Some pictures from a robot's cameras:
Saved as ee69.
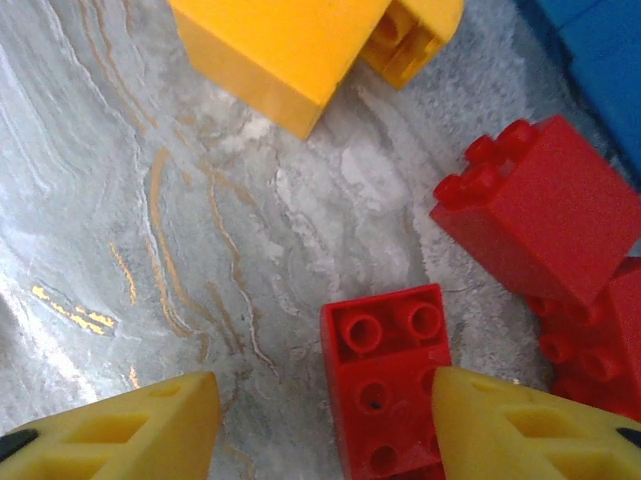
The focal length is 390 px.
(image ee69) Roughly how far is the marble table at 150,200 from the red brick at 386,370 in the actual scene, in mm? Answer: 79
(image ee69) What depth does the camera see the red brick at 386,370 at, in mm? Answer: 100
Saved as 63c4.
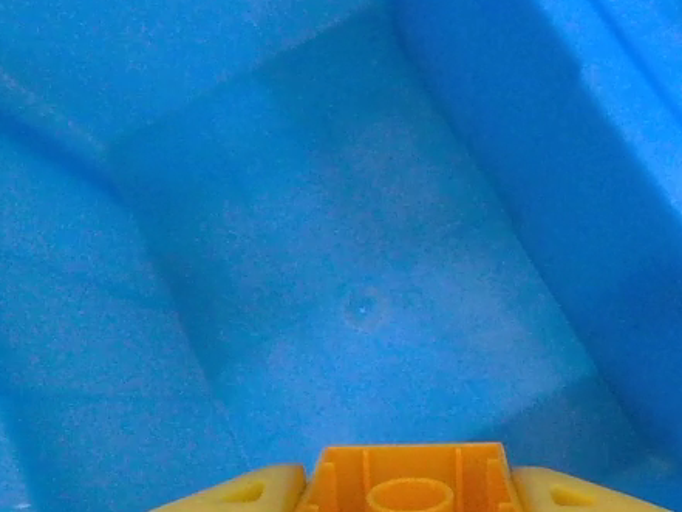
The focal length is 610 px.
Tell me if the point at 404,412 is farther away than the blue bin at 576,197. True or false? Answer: True.
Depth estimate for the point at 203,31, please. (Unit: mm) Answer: 221
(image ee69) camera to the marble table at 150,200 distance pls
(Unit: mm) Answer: 109
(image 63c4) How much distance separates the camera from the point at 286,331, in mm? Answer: 226
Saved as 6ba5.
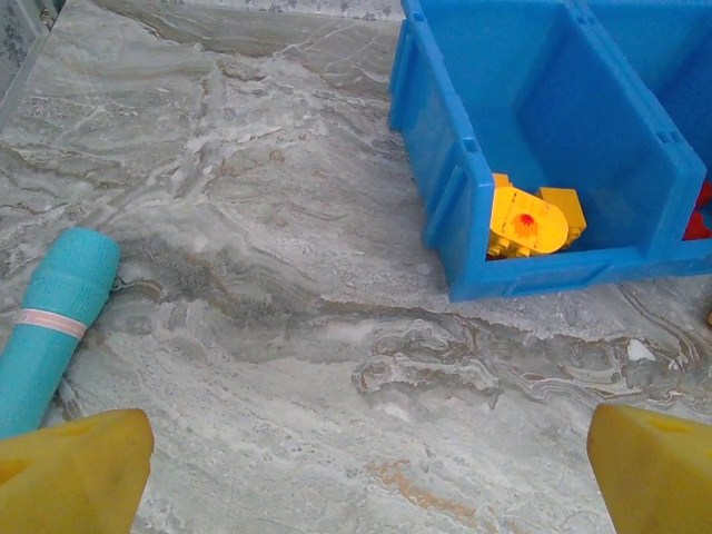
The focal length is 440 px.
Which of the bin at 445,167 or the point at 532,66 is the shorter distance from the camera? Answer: bin at 445,167
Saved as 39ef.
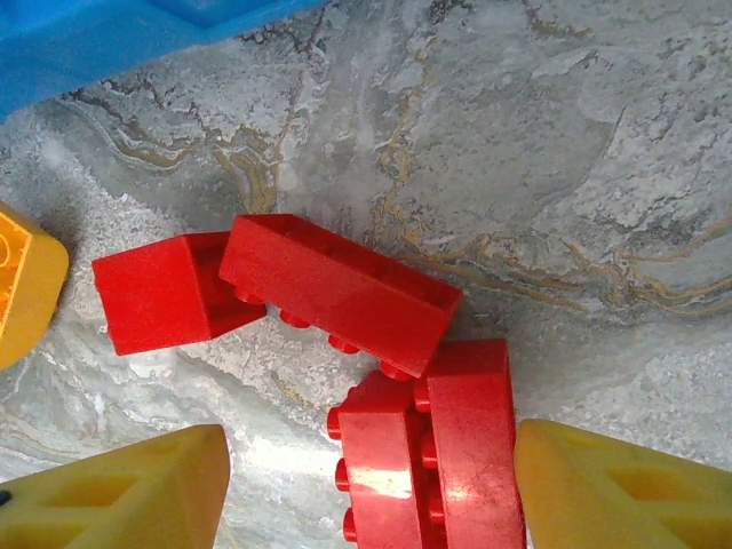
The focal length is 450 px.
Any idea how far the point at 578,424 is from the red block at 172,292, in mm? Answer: 127
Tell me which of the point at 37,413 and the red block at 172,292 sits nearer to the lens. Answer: red block at 172,292
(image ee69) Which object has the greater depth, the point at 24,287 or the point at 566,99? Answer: point at 566,99
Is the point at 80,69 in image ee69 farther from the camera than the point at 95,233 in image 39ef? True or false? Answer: False.
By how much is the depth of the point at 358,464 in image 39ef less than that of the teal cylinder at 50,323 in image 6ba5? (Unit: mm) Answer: 138
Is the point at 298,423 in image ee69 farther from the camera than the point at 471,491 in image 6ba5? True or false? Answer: False.
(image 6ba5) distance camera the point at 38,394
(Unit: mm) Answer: 250
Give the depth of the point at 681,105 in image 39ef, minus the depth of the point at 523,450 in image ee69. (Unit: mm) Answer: 57
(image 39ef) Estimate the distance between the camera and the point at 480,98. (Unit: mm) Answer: 128
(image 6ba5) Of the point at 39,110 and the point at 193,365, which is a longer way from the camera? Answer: point at 39,110
